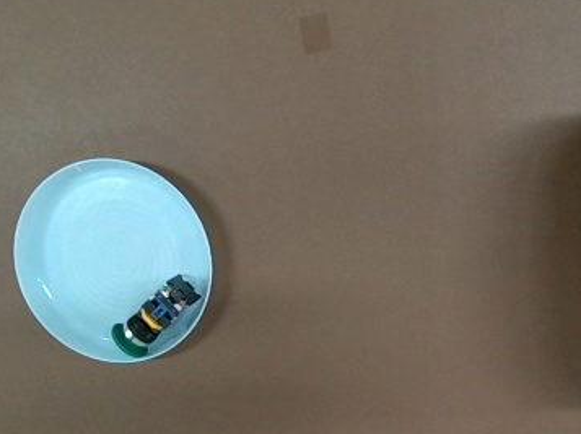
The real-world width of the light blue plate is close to nineteen centimetres.
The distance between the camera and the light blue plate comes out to fifty-seven centimetres.
